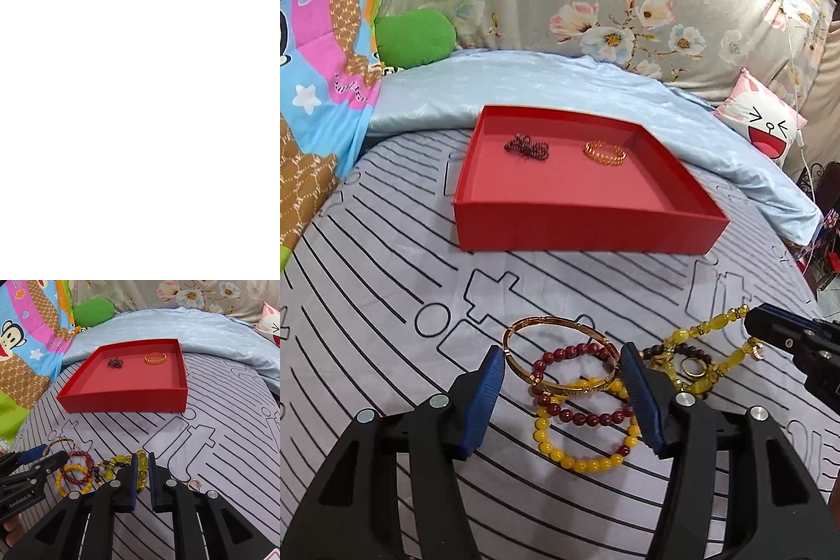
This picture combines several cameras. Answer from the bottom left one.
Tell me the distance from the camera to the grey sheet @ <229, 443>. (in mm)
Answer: about 163 mm
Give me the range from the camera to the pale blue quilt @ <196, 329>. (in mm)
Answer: about 415 mm
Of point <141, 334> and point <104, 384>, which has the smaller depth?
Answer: point <104, 384>
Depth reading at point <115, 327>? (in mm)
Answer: about 569 mm
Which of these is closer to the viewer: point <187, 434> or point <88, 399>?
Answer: point <187, 434>
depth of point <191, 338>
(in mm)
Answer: about 342 mm
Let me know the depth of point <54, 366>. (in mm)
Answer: about 410 mm
